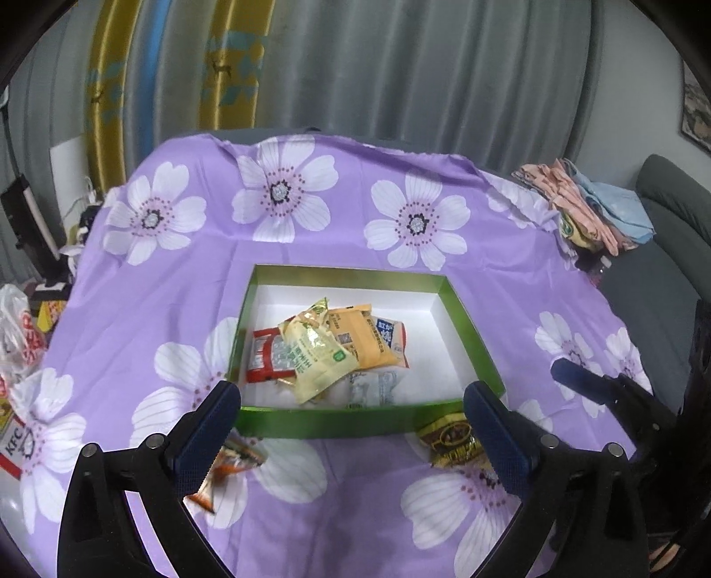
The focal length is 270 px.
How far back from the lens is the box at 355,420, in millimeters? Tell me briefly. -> From the lens, the box at 355,420 is about 224 millimeters away.
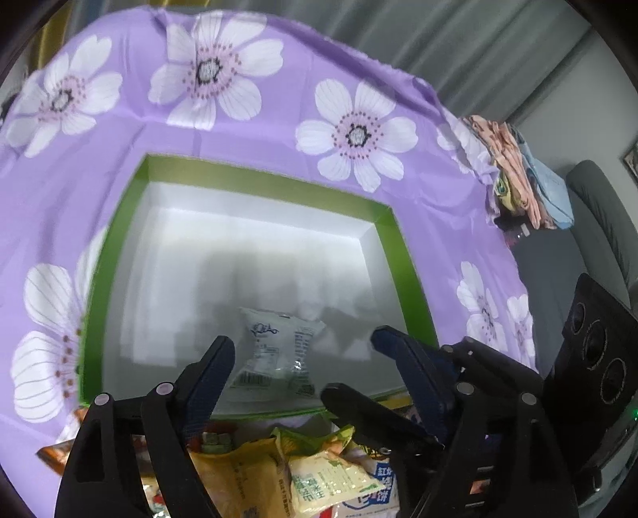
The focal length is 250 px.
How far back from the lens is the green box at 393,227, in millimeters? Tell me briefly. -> From the lens, the green box at 393,227 is about 270 millimeters away.
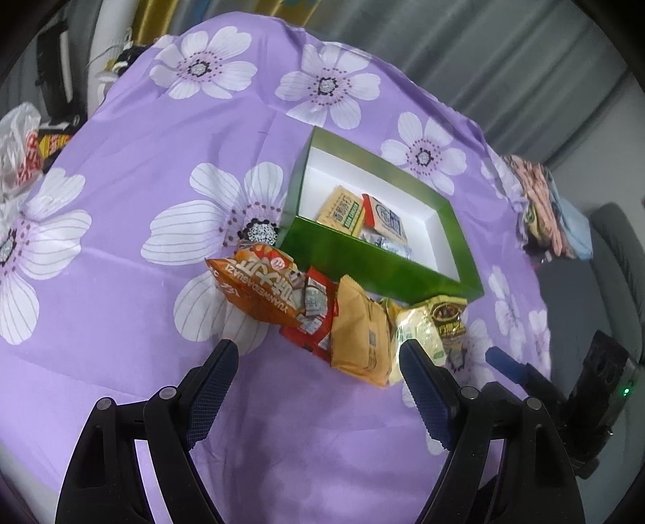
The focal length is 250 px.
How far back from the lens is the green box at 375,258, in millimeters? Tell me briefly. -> From the lens, the green box at 375,258 is about 232 millimeters away.
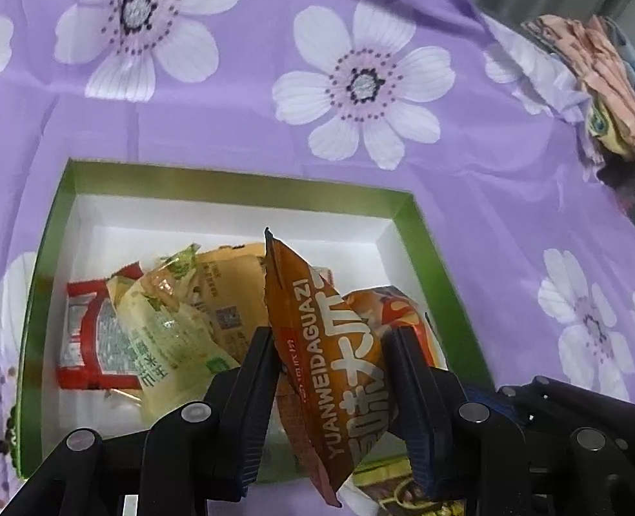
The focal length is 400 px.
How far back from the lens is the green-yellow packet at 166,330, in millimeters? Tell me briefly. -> From the lens, the green-yellow packet at 166,330 is about 190 millimeters away.
